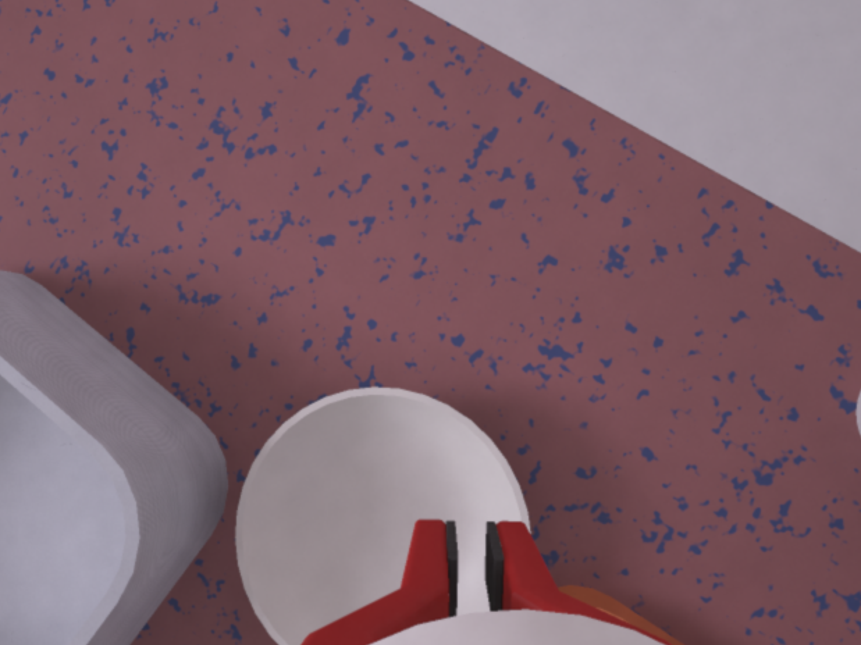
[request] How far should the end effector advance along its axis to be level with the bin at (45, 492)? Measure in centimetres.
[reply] approx. 12.7 cm
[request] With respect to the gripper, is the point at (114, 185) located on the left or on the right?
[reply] left
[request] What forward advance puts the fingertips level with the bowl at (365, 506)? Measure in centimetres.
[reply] approx. 10.9 cm
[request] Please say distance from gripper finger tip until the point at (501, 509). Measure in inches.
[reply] approx. 3.9 in
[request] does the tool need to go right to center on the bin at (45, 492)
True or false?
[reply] false
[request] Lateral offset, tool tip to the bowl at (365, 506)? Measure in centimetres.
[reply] left by 4.0 cm
